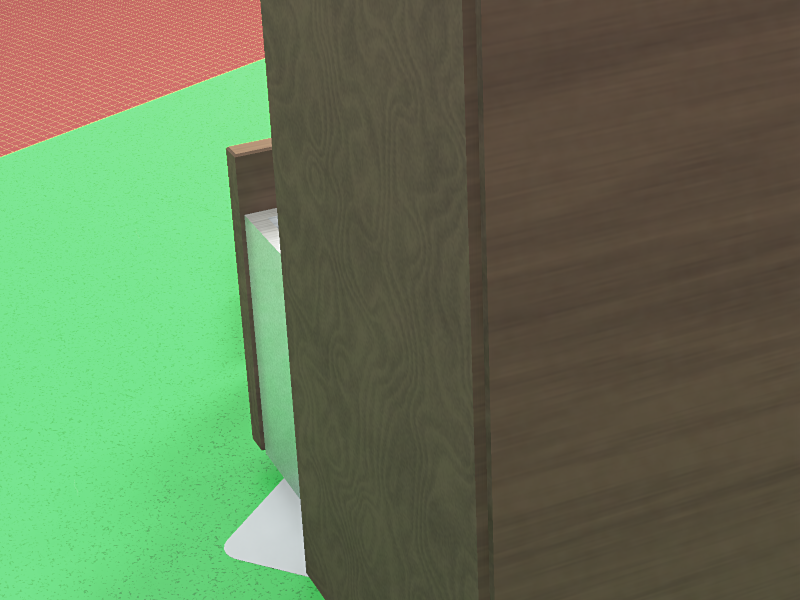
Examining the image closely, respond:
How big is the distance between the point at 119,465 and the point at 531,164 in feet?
1.306

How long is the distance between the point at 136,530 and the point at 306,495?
4.09 inches

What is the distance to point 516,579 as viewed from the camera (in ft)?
1.973

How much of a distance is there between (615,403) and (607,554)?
0.191 feet

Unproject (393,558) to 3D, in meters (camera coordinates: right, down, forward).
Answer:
(-0.002, 0.096, 0.675)

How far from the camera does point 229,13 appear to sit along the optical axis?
354.8 cm

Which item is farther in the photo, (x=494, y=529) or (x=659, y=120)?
(x=494, y=529)

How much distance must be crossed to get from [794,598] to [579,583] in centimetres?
9.6

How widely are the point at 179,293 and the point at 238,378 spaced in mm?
108

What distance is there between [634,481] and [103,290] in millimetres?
506

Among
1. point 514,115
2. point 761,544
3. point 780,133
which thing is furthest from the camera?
point 761,544

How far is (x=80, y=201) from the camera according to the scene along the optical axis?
1.155 meters

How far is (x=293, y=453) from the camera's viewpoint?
819 millimetres

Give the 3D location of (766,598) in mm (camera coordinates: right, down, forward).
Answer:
(132, 107, 655)

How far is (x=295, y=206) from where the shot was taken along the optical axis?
68.9 cm

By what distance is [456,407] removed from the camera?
58.2 cm

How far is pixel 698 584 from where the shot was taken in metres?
0.638

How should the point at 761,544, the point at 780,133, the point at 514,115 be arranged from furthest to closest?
the point at 761,544 > the point at 780,133 > the point at 514,115

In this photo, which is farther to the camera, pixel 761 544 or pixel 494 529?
pixel 761 544

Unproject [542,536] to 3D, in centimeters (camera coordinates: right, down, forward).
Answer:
(4.7, 7.8, 59.8)

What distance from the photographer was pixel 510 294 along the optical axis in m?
0.553

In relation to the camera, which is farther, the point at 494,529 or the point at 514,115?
the point at 494,529

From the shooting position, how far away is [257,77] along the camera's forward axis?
134.2cm
